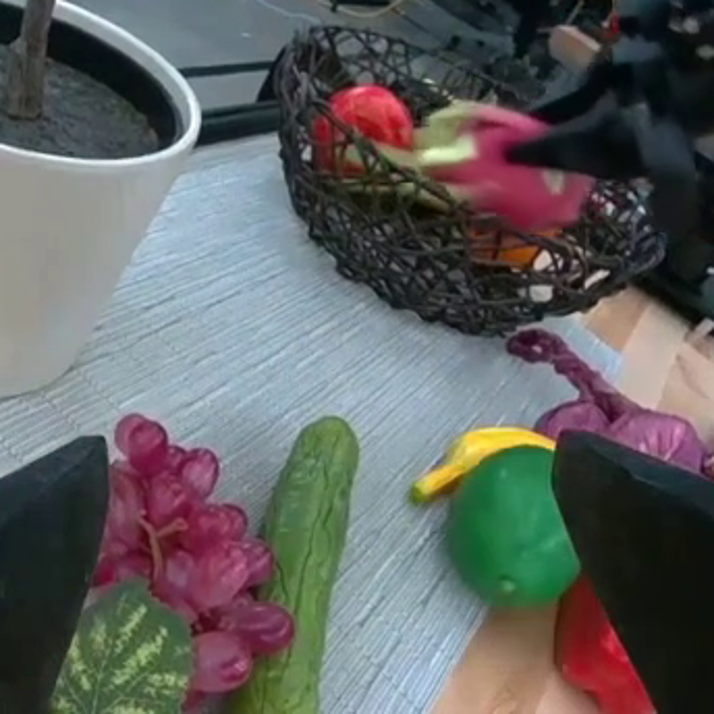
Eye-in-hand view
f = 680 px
If a right-to-left scan line sweeps across the photo, does it pass the gripper before or after the green leaf? -> Before.
Which half of the picture (right or left) would you mask so that the red fruit at column 225, row 663 stays visible? -> Right.
Trimming one side off the image so that the green leaf is cut out, which side goes, the right or left? -> Left.
